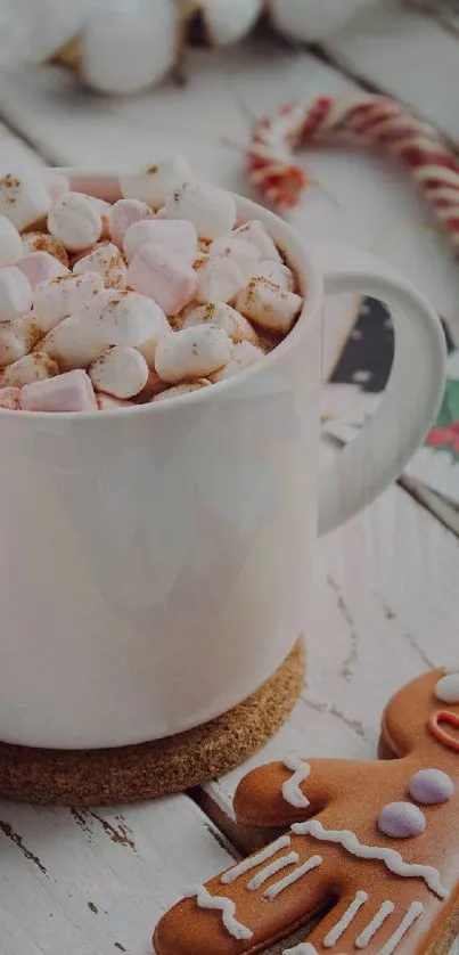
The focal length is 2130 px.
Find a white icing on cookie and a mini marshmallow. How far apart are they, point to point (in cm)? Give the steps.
White icing on cookie: pixel (374, 854), depth ≈ 41.5 cm
Mini marshmallow: pixel (130, 324), depth ≈ 41.4 cm
Difference across the image ≈ 11.3 cm
Depth difference = 41.5 − 41.4 = 0.1 cm
Distance = √(difference across the image² + depth difference²) = √(11.3² + 0.1²) = 11.3 cm
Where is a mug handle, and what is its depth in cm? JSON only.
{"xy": [399, 393], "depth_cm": 48.2}
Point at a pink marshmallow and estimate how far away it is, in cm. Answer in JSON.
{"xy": [59, 393], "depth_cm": 40.4}
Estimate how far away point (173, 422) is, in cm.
40.4
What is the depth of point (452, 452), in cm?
55.9
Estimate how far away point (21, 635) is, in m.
0.426
